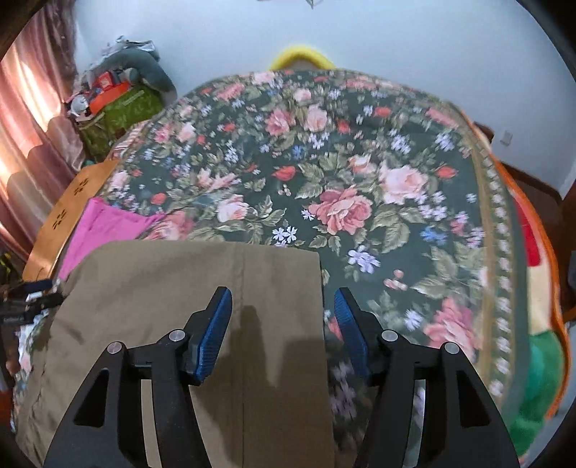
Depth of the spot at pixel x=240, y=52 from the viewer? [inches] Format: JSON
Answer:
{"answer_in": 34.5}
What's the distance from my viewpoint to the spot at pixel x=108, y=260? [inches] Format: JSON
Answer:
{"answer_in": 5.7}
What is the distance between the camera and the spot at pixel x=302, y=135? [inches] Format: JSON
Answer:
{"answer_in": 12.0}
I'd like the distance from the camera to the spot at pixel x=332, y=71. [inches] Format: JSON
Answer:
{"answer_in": 14.9}
